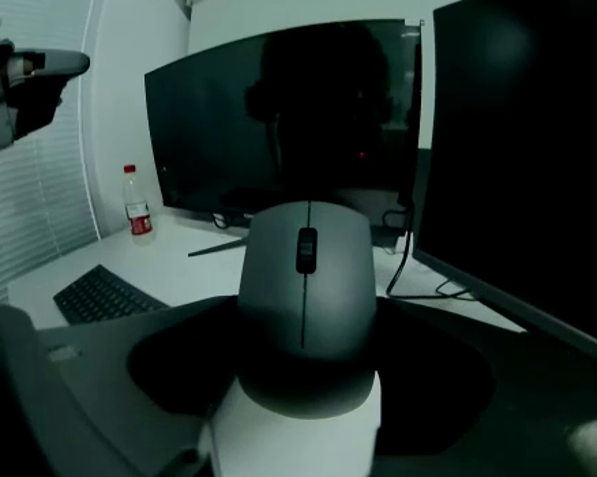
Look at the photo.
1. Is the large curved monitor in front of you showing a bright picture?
No, its screen is dark.
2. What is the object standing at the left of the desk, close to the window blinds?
It is a clear plastic bottle with a red cap.
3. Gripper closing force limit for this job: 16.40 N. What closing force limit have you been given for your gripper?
16.40 N
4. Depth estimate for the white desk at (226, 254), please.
In camera coordinates, the white desk at (226, 254) has a depth of 19.2 inches.
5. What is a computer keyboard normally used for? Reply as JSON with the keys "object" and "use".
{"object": "keyboard", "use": "typing text and commands into a computer"}
